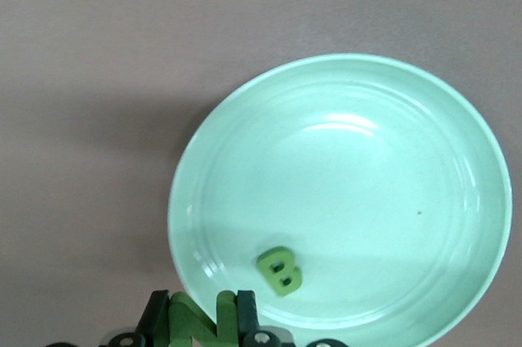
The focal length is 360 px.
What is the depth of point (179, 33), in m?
0.218
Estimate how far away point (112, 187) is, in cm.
24.3
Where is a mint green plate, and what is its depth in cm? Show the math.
Pixel: (351, 160)
Edges: (186, 149), (502, 255)
Apparent size = √((502 − 186)² + (255 − 149)²) = 333 px
Physical size ≈ 19.4 cm
Distance = focal length × physical size ÷ apparent size = 360 × 19.4 ÷ 333 = 21.0 cm
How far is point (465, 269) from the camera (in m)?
0.223
